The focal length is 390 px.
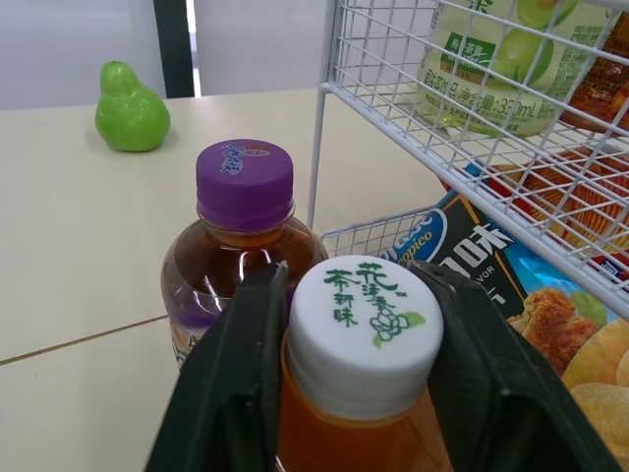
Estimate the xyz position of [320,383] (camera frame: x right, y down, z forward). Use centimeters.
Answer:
(0.1, 2.7, 7.2)

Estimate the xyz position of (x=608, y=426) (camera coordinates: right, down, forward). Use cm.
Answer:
(10.4, 6.7, 13.7)

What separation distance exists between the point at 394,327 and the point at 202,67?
71.8cm

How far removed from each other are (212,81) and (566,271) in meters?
0.71

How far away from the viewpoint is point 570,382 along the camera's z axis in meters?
0.14

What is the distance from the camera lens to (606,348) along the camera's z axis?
0.471 ft

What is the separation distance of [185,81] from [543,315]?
0.67 meters

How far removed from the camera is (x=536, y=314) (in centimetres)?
15.7

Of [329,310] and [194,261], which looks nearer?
[329,310]

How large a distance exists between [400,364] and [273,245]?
0.07m

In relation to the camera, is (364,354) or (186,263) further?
(186,263)

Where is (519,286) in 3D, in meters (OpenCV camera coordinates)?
(0.087, 0.021, 0.165)

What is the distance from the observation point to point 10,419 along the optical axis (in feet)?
0.65

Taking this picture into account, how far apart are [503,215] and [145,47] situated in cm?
66.3

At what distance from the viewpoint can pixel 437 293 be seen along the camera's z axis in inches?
3.22

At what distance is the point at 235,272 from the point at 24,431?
167mm

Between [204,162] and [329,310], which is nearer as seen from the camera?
[329,310]

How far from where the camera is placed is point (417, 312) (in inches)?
3.00

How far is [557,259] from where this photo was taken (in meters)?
0.10

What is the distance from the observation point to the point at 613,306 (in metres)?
0.09

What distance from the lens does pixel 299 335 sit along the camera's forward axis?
0.239ft
